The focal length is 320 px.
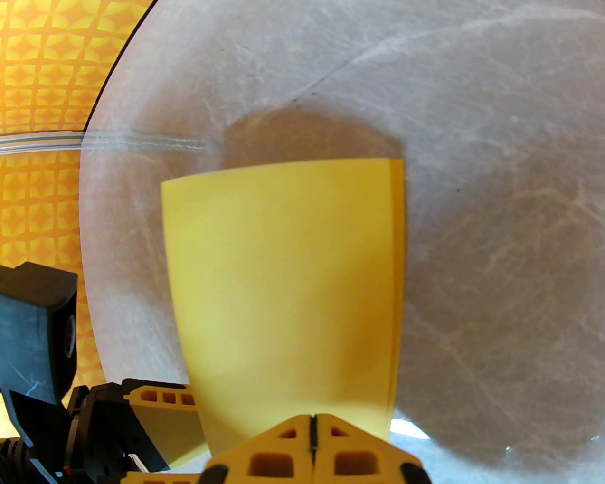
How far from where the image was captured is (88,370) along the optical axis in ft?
1.722

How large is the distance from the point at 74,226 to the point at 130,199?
0.461 metres

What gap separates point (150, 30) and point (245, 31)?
19.8cm

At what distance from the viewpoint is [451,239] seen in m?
0.077

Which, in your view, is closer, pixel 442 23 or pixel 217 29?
pixel 442 23

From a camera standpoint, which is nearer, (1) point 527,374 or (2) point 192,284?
(1) point 527,374

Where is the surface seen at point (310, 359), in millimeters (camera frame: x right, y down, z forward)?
(2, 34, 88)

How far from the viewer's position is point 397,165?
0.085 meters

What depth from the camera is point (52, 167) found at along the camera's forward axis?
0.509m

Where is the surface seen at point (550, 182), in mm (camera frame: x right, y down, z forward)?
(60, -15, 57)

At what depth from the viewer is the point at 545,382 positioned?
57 mm

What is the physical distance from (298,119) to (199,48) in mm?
111

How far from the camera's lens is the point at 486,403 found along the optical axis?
6.9 cm

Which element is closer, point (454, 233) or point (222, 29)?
point (454, 233)

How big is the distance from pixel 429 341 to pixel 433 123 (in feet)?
0.200

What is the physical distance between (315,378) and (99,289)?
0.418 meters

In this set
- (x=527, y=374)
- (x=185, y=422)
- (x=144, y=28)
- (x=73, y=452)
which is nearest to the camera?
(x=527, y=374)

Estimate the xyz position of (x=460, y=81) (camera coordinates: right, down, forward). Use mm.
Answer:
(43, -44, 70)

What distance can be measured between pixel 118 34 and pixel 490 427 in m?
0.520

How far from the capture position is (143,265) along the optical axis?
0.230 m

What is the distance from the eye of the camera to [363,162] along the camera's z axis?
83 millimetres

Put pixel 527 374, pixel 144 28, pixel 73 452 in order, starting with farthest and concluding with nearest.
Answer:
pixel 144 28, pixel 73 452, pixel 527 374

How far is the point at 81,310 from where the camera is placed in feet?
1.771
